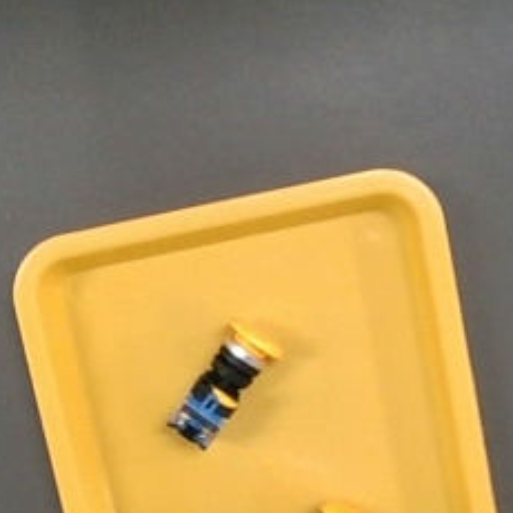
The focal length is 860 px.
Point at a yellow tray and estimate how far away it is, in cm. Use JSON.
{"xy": [336, 265], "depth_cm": 54.4}
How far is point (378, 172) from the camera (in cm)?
51.0
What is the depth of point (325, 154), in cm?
53.9
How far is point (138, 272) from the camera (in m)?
0.550
